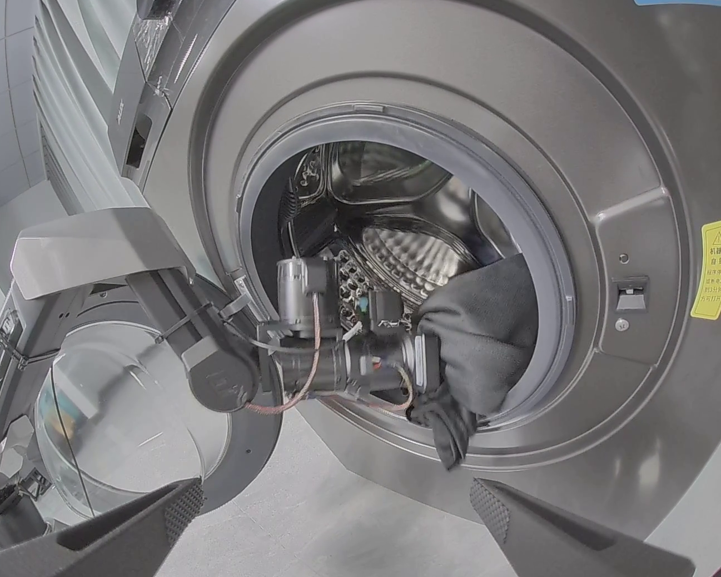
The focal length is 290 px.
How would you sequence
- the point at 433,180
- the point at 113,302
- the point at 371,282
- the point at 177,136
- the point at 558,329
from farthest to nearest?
the point at 371,282 → the point at 433,180 → the point at 113,302 → the point at 177,136 → the point at 558,329

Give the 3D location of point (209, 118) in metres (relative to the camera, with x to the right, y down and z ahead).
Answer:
(-0.127, -0.156, 0.221)

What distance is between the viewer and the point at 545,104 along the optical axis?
11.4cm

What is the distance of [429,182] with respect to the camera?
1.472ft

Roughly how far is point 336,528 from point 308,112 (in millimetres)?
638

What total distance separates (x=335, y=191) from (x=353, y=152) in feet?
0.287

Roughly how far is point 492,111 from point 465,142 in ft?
0.068

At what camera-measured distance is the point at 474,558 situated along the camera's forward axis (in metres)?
0.311

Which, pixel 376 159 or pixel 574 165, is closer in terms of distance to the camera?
pixel 574 165

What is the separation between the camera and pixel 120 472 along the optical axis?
0.959ft

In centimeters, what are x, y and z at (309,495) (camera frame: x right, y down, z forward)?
(-10.7, 46.2, 53.9)

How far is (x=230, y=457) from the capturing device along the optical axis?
37.2 centimetres

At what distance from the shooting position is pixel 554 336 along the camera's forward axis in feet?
0.549

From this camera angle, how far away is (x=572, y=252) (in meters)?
0.143

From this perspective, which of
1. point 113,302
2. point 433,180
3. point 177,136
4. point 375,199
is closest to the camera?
point 177,136

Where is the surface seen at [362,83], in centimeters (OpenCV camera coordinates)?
(0.3, -12.0, 15.3)

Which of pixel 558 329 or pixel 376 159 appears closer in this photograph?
pixel 558 329

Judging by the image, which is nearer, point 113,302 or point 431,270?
point 113,302

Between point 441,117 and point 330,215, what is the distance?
43.8 cm

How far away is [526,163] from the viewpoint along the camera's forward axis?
134mm

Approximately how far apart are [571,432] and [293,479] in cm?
63.1

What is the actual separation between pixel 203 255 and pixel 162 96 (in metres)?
0.203

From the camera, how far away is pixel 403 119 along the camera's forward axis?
150 mm
